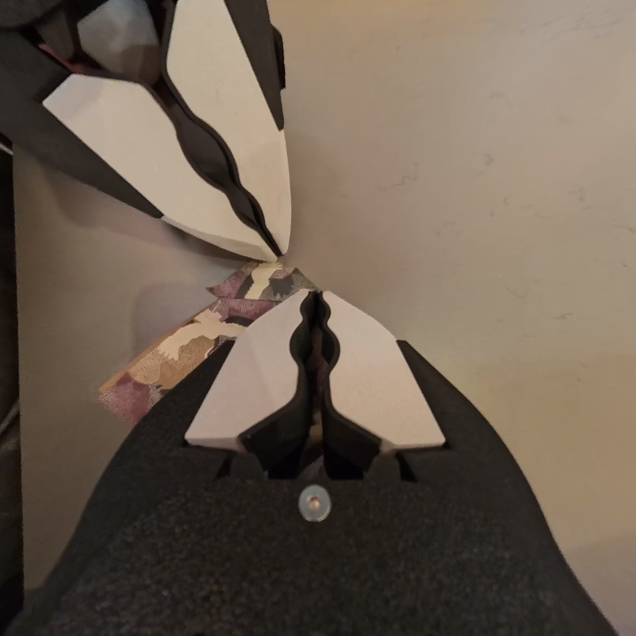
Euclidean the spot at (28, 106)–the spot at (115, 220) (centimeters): 8.1
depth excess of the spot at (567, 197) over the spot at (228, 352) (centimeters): 7.0
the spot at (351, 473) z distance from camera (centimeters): 13.1
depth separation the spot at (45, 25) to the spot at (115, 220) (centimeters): 8.1
